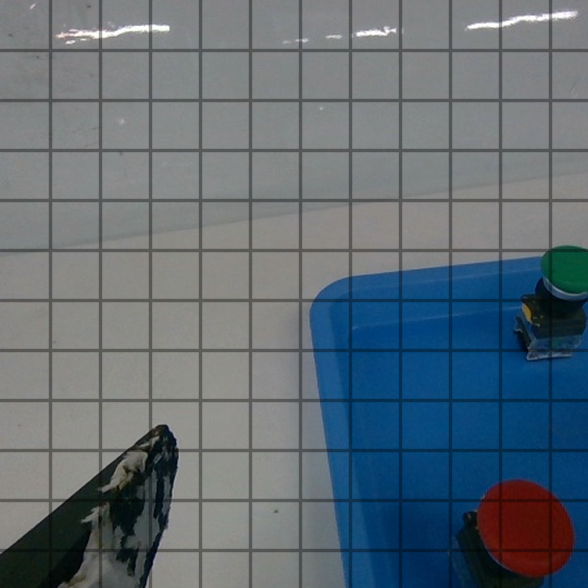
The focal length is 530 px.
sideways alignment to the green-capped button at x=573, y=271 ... Right 12.1 cm
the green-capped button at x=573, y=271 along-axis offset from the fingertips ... 20.4 cm
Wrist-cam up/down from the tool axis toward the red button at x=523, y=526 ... Down
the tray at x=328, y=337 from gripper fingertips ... 23.2 cm
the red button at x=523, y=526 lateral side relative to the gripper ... Right
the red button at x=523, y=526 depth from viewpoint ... 20.7 cm
